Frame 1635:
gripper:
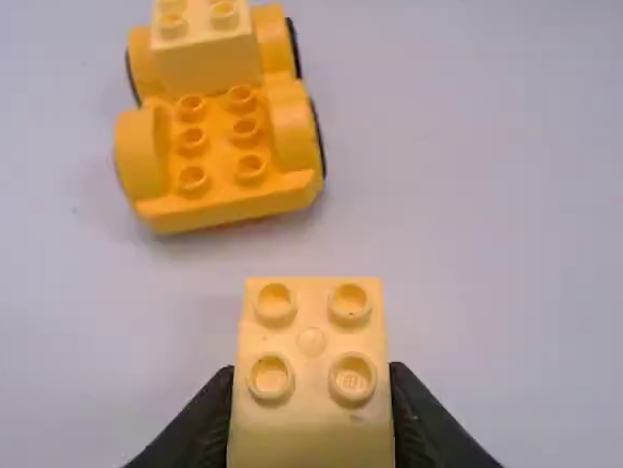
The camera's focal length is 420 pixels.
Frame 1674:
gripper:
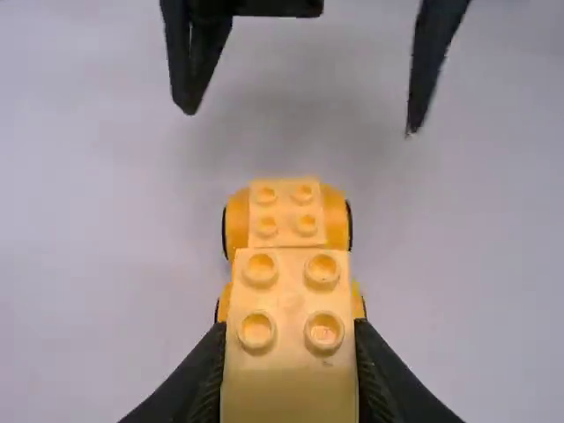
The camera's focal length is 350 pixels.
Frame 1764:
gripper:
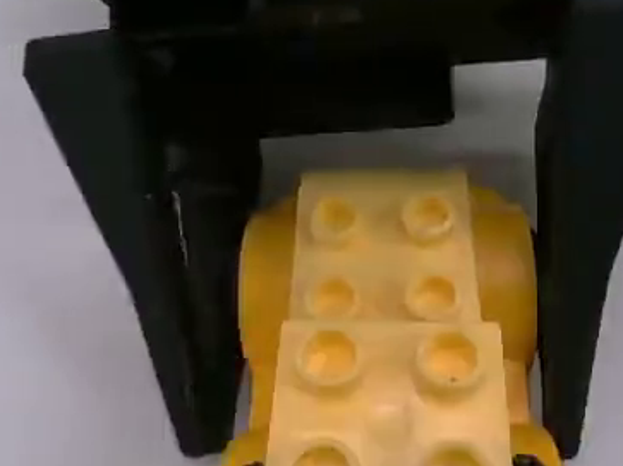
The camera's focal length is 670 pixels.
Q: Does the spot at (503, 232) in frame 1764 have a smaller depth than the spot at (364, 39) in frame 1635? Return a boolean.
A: true
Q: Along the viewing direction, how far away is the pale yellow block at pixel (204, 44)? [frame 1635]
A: 12.7cm
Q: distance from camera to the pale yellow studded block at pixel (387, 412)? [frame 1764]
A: 9.0cm
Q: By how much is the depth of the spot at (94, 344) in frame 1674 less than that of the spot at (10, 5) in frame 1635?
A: 7.3cm
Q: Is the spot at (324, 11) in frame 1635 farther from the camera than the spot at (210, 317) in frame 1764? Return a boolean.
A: true
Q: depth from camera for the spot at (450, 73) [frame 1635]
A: 17.1cm
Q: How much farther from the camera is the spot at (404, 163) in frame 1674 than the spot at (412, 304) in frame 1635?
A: 10.5cm
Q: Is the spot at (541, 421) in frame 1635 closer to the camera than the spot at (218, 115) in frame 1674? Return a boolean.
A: true
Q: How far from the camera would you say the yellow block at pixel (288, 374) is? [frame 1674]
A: 8.1cm
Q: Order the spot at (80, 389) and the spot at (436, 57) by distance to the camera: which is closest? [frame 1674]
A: the spot at (436, 57)
